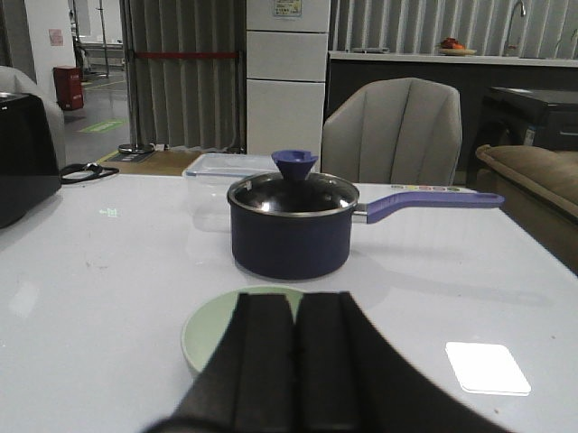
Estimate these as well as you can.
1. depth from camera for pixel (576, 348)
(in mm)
455 mm
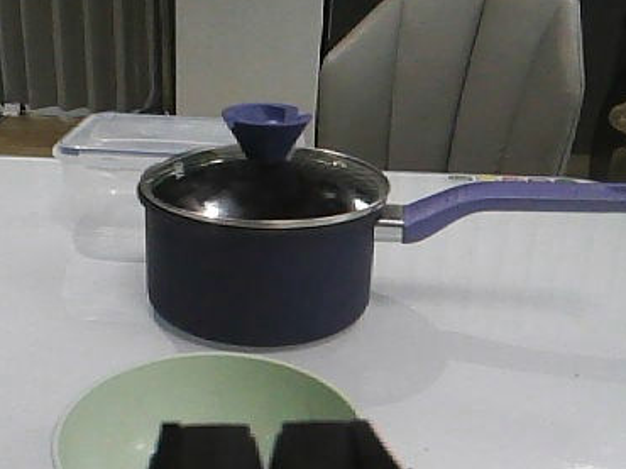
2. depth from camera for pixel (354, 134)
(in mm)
1649 mm
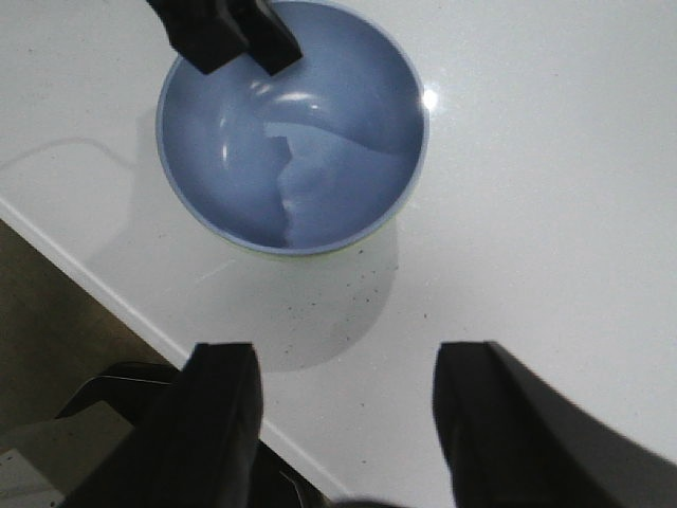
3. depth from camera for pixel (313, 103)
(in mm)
318 mm
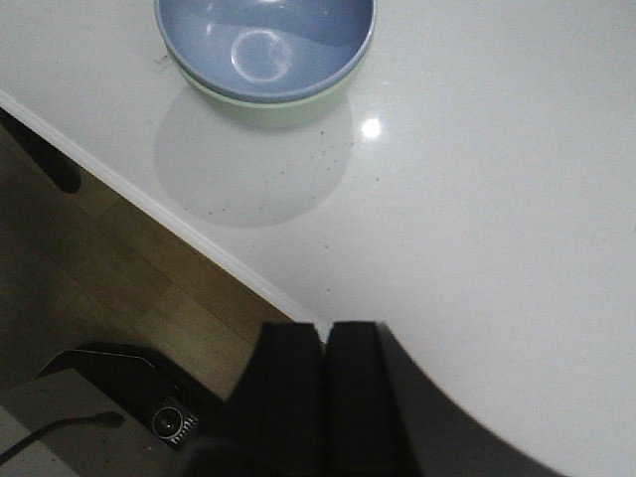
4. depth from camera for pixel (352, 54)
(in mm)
322 mm
